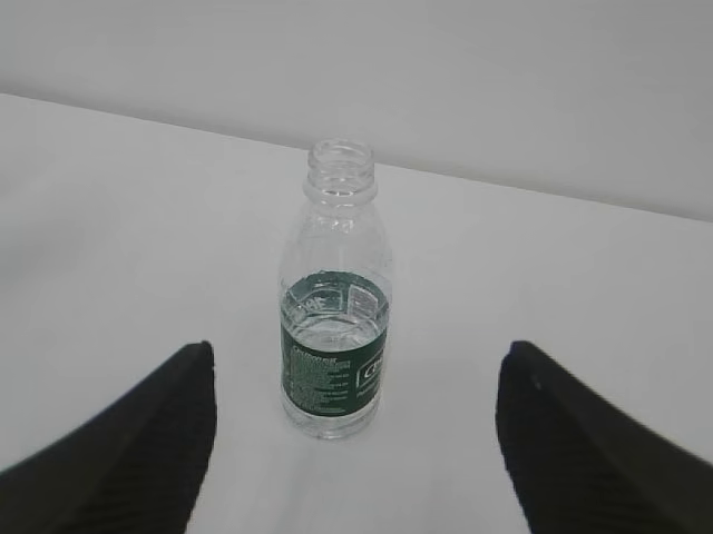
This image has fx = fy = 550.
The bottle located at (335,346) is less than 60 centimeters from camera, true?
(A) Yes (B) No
(A) Yes
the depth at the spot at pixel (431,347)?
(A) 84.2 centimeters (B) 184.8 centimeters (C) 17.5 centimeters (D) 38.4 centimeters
(D) 38.4 centimeters
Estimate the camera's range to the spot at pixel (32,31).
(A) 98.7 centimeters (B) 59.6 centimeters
(B) 59.6 centimeters
